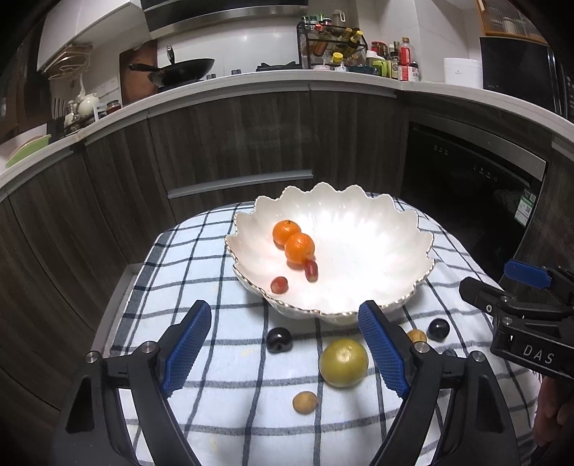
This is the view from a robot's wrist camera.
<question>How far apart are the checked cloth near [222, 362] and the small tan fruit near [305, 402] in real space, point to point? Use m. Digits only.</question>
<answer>0.100</answer>
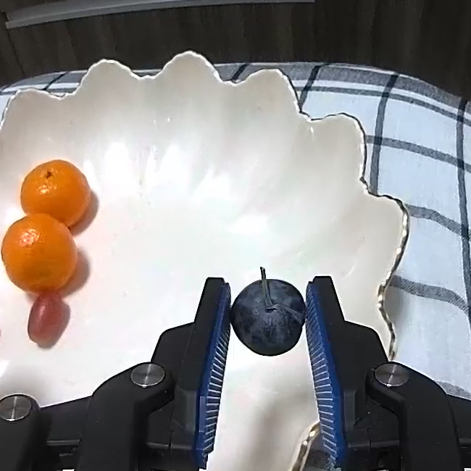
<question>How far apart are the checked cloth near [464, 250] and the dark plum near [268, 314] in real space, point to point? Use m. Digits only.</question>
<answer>0.168</answer>
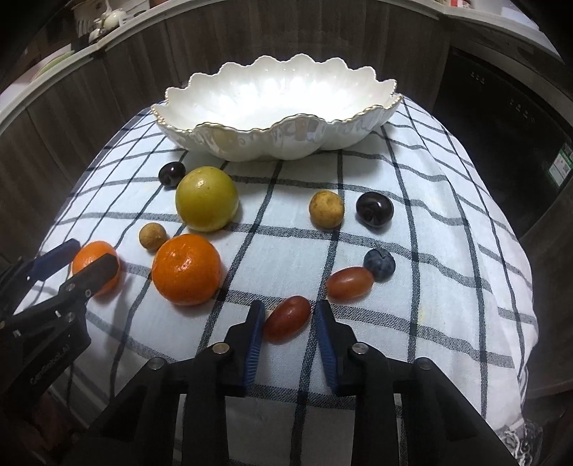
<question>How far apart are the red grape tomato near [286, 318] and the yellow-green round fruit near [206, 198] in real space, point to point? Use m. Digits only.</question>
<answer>0.090</answer>
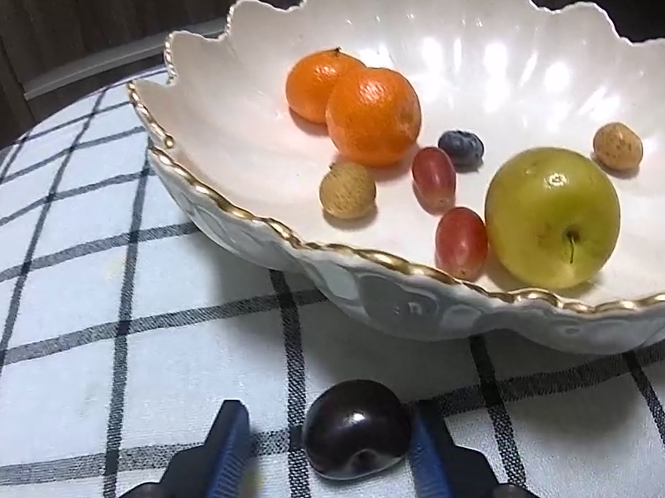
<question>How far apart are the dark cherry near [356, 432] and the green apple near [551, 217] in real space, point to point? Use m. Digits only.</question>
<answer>0.084</answer>
